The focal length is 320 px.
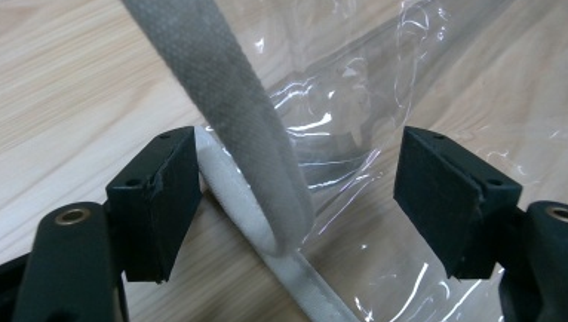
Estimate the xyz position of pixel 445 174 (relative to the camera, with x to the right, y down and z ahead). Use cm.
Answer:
(4.3, 0.4, 8.6)

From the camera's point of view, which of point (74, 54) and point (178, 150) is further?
point (74, 54)

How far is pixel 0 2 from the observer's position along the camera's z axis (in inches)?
6.04

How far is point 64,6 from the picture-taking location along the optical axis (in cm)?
15.8

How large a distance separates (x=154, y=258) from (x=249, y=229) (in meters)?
0.05

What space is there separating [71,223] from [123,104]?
8.7cm

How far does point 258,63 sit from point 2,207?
12.1 cm

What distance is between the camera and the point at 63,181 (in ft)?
0.41

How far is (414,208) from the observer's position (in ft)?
0.33

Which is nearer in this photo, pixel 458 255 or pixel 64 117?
pixel 458 255

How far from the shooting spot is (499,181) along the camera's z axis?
0.248 feet

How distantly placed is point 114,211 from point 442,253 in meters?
0.08

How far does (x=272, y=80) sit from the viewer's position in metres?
0.16

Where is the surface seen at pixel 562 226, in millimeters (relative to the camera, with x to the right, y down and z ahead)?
(57, 13, 66)

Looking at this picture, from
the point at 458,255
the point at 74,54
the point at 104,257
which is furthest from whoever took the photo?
the point at 74,54

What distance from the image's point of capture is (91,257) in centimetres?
5.8

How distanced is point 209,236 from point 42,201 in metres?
0.06

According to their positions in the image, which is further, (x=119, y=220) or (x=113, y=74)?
(x=113, y=74)

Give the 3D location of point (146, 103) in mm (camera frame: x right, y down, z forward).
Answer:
(-62, -26, 143)

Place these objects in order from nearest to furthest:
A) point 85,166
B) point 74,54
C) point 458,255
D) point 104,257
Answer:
point 104,257, point 458,255, point 85,166, point 74,54

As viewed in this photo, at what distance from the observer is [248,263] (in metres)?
0.13

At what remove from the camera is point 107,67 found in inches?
5.81
